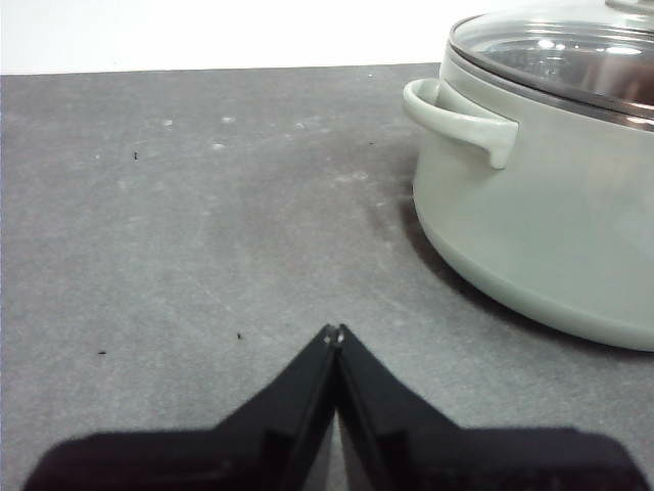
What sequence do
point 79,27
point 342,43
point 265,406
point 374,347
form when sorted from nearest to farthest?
point 265,406 < point 374,347 < point 79,27 < point 342,43

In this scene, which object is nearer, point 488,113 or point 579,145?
point 579,145

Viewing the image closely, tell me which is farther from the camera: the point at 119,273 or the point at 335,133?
the point at 335,133

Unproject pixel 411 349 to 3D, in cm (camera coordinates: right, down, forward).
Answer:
(4.4, 5.9, 26.6)

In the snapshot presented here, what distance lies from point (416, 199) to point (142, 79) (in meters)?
0.48

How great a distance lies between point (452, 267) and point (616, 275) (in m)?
0.10

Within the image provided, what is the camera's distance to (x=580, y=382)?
253mm

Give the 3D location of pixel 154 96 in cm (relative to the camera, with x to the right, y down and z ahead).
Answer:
(-22.3, -18.6, 57.9)

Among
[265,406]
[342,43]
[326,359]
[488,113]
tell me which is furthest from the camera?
[342,43]

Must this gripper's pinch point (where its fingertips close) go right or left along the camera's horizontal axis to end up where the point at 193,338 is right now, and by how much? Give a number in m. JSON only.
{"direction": "left", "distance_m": 0.080}

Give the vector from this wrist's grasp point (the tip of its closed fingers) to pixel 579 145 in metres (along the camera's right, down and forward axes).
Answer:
(0.109, -0.072, 0.075)

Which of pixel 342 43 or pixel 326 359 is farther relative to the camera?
pixel 342 43

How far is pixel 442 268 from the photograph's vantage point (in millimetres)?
327

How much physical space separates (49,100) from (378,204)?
16.76 inches

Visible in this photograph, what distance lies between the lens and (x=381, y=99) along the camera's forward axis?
607 millimetres

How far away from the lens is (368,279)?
31.3 cm

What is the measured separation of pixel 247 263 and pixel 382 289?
94 mm

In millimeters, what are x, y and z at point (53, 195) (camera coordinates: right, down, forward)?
(-228, -41, 378)

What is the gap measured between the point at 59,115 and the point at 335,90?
33.3 cm

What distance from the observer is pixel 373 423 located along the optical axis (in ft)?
0.26

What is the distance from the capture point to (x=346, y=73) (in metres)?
0.70

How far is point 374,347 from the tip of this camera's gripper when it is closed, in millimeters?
138

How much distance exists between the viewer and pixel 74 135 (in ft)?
1.55

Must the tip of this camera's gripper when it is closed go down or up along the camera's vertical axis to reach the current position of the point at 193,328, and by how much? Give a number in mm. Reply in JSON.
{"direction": "down", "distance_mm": 21}

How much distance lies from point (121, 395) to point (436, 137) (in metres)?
0.23

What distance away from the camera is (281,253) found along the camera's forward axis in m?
0.33

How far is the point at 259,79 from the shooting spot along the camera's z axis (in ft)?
2.14
